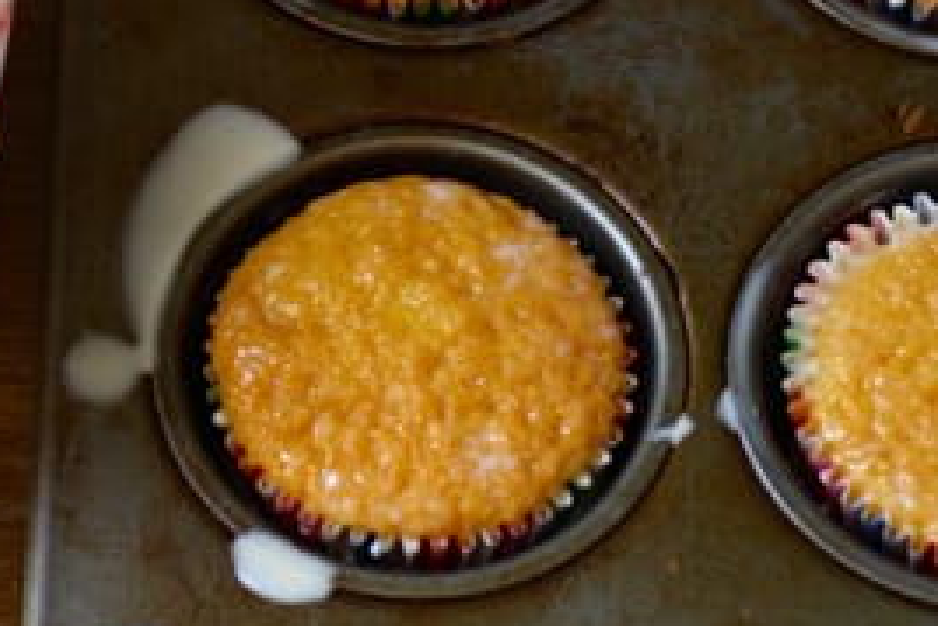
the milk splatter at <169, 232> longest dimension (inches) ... 1.8
